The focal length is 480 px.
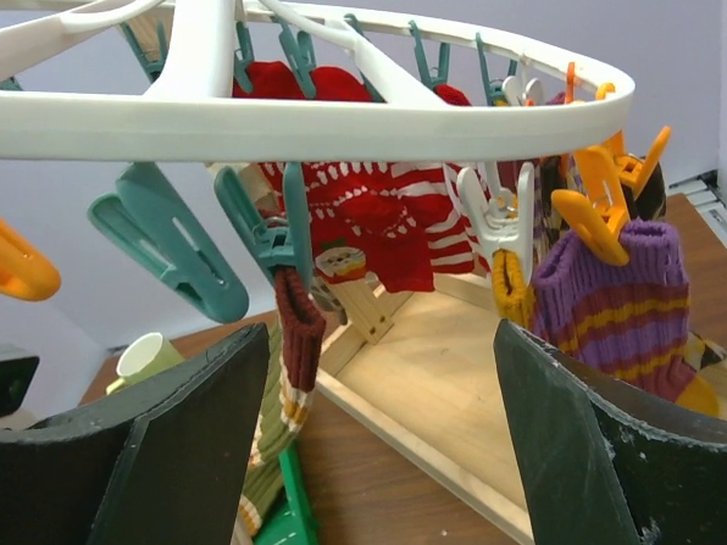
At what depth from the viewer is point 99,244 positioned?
0.87 meters

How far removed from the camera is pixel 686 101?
0.61 m

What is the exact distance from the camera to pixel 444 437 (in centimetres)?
53.9

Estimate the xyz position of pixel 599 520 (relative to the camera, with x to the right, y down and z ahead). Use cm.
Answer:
(3.9, 4.1, 7.7)

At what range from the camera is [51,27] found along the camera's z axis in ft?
0.79

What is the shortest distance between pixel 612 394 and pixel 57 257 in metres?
1.02

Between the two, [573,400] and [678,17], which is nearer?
[573,400]

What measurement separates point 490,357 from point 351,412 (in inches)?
7.36

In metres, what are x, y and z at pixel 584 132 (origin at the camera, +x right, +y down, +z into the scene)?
(0.080, -0.051, 0.170)

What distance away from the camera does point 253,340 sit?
5.29 inches

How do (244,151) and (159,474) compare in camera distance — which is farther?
(244,151)

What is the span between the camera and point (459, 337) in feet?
2.08

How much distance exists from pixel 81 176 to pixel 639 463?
892 millimetres

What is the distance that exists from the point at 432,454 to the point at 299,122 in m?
0.42

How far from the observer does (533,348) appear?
116mm

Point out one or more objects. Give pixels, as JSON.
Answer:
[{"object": "hanger", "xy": [351, 120]}, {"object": "teal clip", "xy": [271, 235]}]

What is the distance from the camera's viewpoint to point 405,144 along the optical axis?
148 millimetres
